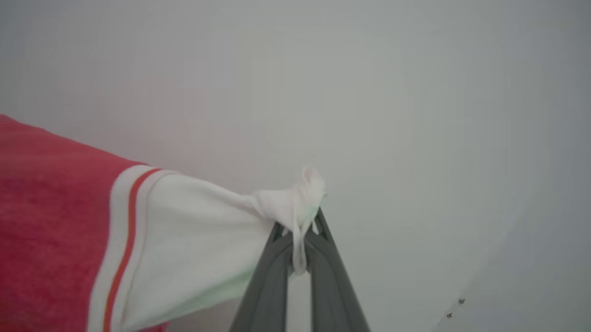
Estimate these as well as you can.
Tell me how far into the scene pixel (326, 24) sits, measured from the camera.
The camera is 23.9 centimeters from pixel (326, 24).
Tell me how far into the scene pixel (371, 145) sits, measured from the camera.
The camera is 26.6 centimeters from pixel (371, 145).
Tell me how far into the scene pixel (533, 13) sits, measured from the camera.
The camera is 26.6 centimeters from pixel (533, 13).
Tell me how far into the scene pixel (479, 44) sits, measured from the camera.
The camera is 26.5 centimeters from pixel (479, 44).
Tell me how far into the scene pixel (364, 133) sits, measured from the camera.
The camera is 26.3 centimeters from pixel (364, 133).
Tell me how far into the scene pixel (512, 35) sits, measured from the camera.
The camera is 26.9 centimeters from pixel (512, 35).
